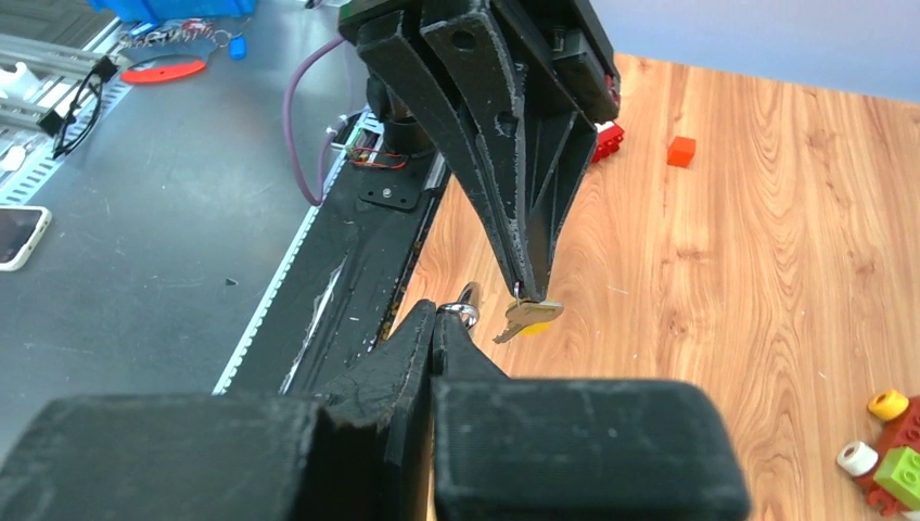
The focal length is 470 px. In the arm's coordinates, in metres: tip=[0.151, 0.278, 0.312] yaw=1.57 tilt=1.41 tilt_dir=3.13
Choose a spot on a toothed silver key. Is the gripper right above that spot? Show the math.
Toothed silver key: at (528, 314)
Where the gripper would land: (441, 453)
Gap right in the picture ≈ 0.040 m
Gap up in the picture ≈ 0.025 m
Picture right, in the arm's axes = (cos(yaw), sin(yaw)) = (cos(1.57), sin(1.57)) = (0.001, 1.000)
Picture up, in the arm's axes = (-sin(yaw), cos(yaw)) = (-1.000, 0.001)
Move = gap right × picture right + gap up × picture up = 0.040 × (0.001, 1.000) + 0.025 × (-1.000, 0.001) = (-0.025, 0.040) m
Goal = tip + move = (0.151, 0.278) + (-0.025, 0.040) = (0.126, 0.318) m
Length of the move = √((-0.025)² + 0.040²) = 0.047 m
Lined up (within 0.02 m)? 0.047 ≥ 0.02, so no
